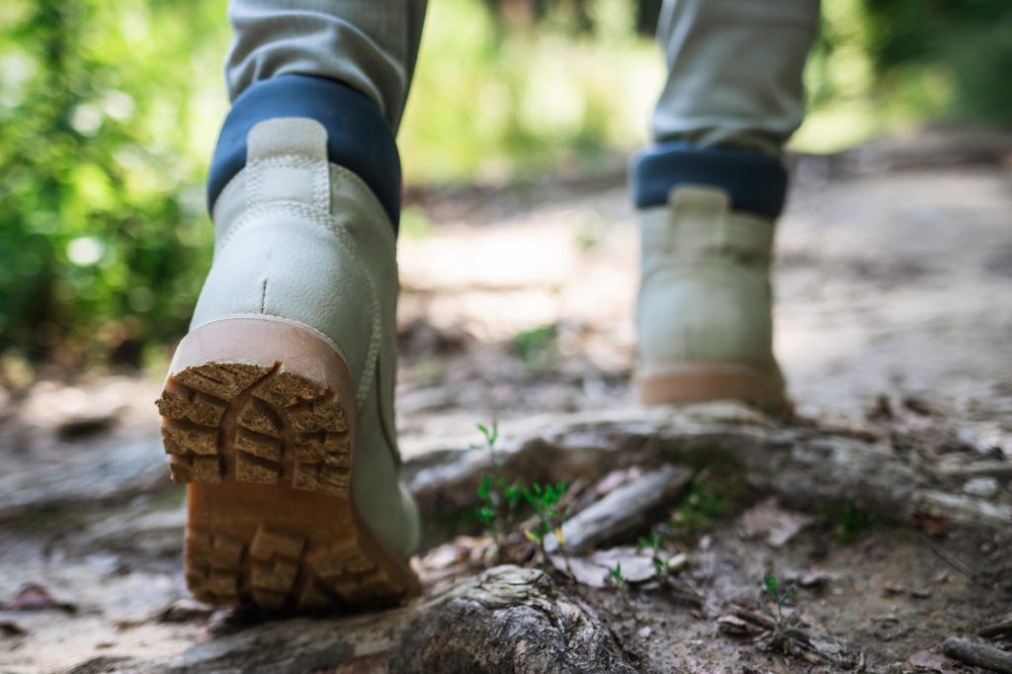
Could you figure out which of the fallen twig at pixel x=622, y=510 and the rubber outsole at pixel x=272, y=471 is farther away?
The fallen twig, it's more distant.
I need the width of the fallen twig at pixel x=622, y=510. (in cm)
Close to 2.6 centimetres.
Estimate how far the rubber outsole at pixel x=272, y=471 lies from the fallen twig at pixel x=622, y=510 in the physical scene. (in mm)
Best guess: 220 millimetres.
